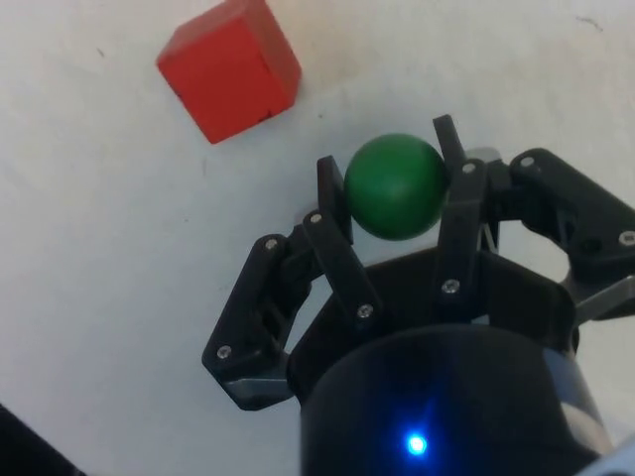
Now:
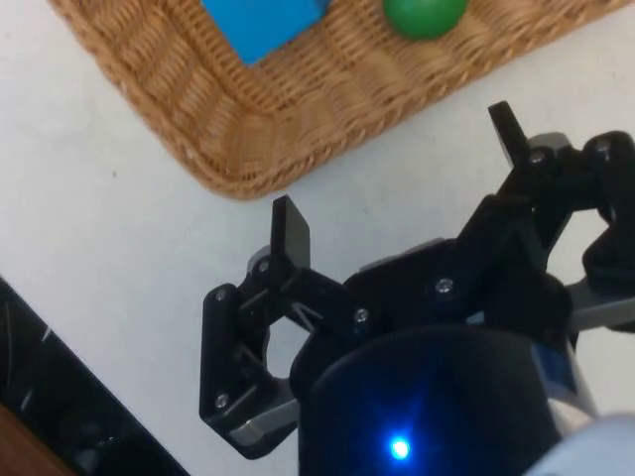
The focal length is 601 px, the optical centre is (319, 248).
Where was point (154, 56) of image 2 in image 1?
out of view
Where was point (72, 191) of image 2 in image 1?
out of view
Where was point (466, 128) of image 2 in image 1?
out of view
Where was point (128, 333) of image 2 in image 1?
out of view
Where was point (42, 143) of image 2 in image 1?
out of view
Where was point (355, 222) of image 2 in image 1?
out of view
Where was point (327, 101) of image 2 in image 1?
out of view
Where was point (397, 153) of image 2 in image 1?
out of view
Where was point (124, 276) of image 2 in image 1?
out of view
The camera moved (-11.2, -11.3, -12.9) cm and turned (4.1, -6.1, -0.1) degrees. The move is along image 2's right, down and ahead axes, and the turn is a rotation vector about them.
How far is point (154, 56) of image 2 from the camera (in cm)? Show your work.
Same point in image 1: out of view, so can't triangulate
Depth by eye: about 35.7 cm
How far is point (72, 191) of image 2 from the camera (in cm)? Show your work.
Same point in image 1: out of view, so can't triangulate
Depth by eye: about 47.0 cm
